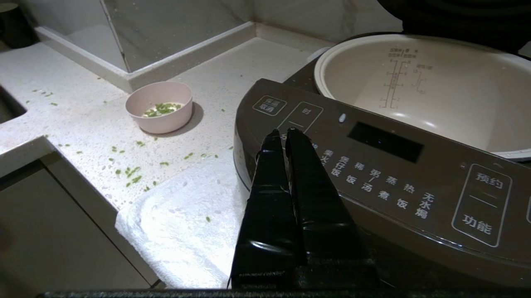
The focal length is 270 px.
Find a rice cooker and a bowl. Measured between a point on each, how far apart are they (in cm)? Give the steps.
Rice cooker: at (373, 166), depth ≈ 15.2 cm
Bowl: at (159, 106), depth ≈ 53.2 cm
Difference in the image plane ≈ 29.5 cm
Depth difference = 53.2 - 15.2 = 38.0 cm
Distance = sqrt(difference in the image plane^2 + depth difference^2) = sqrt(29.5^2 + 38.0^2) = 48.1 cm
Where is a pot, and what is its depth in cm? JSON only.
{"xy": [435, 91], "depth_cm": 37.4}
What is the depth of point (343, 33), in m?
0.655
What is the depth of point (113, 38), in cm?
51.1
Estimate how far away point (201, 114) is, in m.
0.522
